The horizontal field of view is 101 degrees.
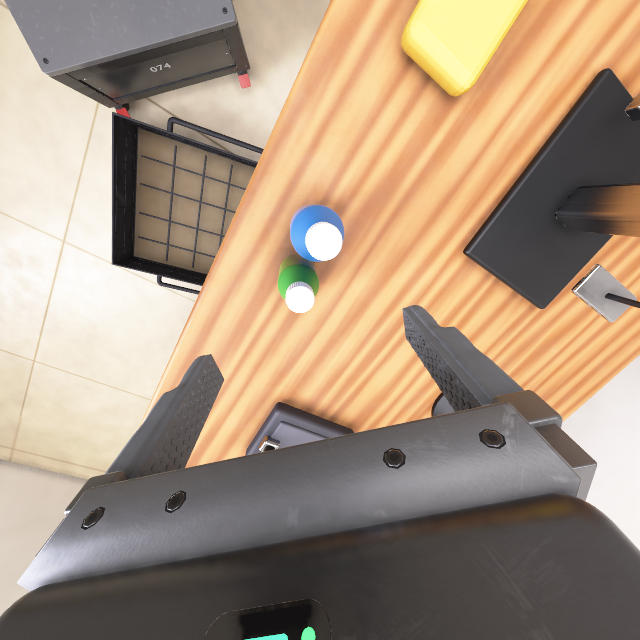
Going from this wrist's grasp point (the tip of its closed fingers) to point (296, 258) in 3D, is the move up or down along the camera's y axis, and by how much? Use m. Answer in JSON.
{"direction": "up", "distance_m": 0.090}

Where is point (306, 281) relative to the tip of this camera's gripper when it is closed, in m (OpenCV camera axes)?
(-0.008, -0.055, 0.123)

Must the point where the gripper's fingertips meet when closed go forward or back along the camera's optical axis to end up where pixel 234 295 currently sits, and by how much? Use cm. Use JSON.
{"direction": "forward", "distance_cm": 21.5}

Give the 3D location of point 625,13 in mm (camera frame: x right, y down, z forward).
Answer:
(332, -333, 288)

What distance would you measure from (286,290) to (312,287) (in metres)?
0.03

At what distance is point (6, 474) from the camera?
53.29 inches

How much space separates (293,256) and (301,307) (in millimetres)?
104

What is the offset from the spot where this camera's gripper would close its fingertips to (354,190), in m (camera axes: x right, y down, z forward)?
(0.050, -0.177, 0.177)

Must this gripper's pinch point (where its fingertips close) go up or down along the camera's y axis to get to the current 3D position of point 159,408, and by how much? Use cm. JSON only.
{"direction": "down", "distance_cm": 2.4}

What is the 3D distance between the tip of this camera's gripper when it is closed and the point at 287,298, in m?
0.11

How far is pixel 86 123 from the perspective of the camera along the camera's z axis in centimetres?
87.8

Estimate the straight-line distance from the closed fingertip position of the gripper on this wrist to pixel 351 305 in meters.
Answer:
0.25

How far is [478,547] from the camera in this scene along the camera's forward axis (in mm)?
40

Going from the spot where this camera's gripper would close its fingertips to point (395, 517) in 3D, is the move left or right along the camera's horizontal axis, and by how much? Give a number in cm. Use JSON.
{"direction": "right", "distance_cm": 2.0}

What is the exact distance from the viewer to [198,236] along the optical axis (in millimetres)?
1039

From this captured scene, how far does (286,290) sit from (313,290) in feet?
0.11

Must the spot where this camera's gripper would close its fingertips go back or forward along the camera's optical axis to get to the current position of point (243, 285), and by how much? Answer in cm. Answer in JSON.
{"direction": "forward", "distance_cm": 21.1}

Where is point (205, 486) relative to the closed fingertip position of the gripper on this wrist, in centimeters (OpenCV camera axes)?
(-2.0, 2.4, -9.2)

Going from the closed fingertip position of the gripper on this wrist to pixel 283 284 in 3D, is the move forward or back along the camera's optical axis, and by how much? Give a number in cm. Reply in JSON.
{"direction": "forward", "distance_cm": 13.1}

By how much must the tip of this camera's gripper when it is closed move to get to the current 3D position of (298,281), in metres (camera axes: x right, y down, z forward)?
(-0.015, -0.054, 0.112)
